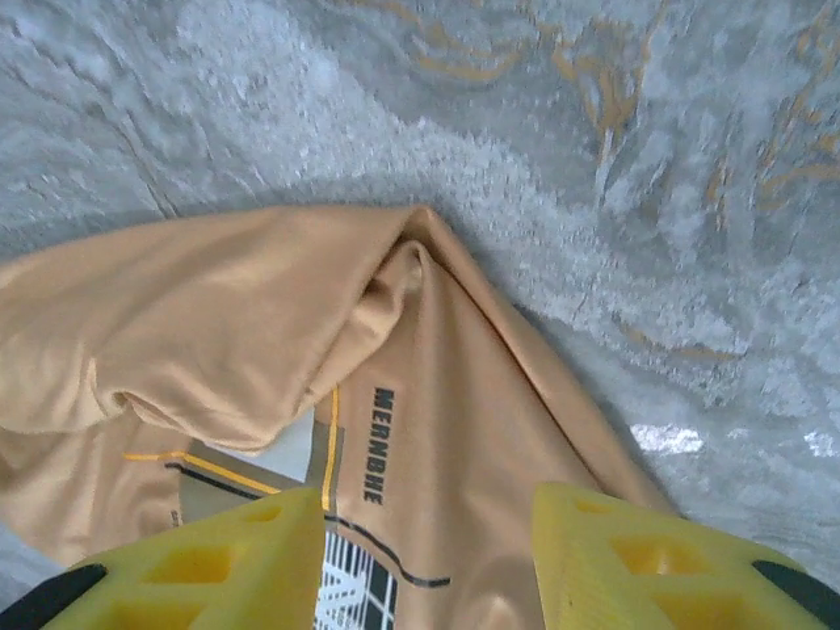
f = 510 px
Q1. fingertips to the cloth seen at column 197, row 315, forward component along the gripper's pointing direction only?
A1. 115 millimetres

